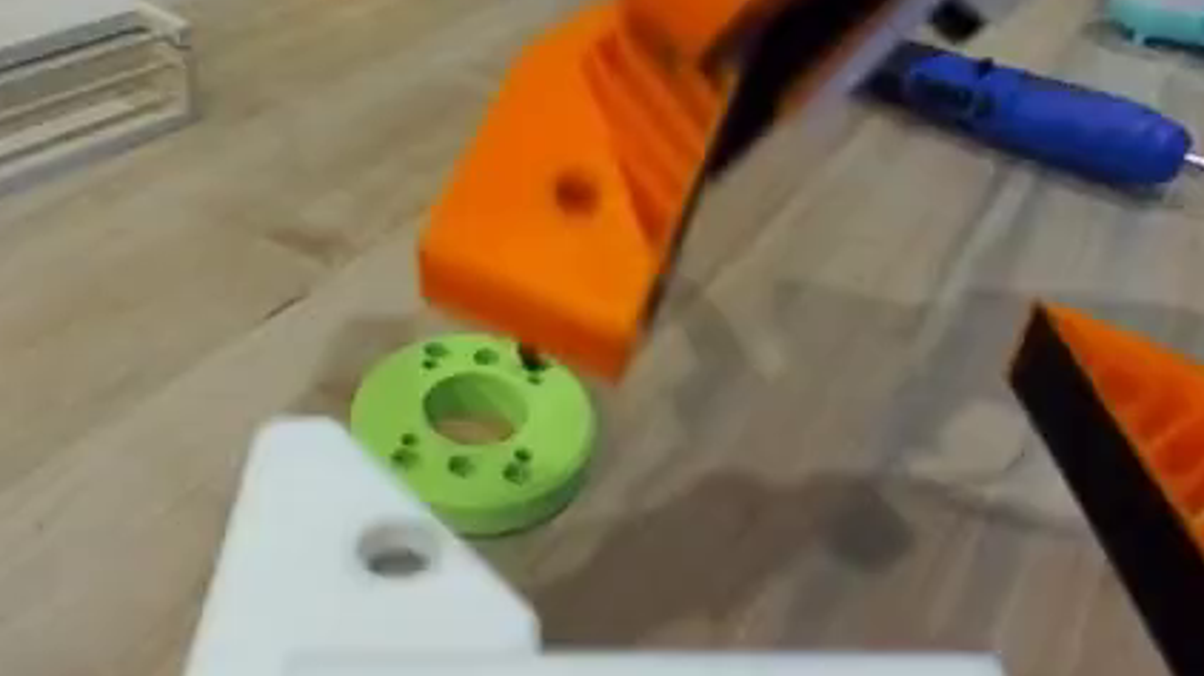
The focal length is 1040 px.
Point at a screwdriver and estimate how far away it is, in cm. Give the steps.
Position in the image: (1048, 109)
Opposite edges: (1024, 157), (1047, 77)
Apparent size = sqrt((1047 - 1024)**2 + (157 - 77)**2) = 83 px
Physical size ~ 4.6 cm
Depth = focal length * physical size / apparent size = 1040 * 4.6 / 83 = 57.6 cm
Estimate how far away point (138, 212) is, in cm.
49.0
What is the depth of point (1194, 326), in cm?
49.0
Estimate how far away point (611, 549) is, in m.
0.355
